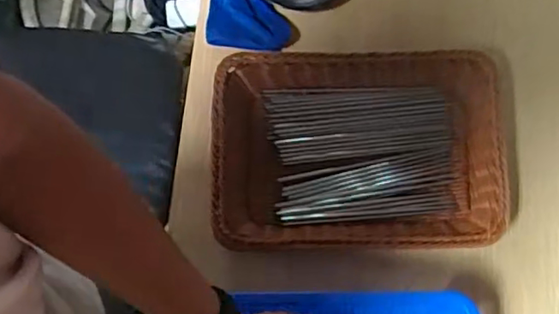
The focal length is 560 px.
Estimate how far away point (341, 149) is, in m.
0.670
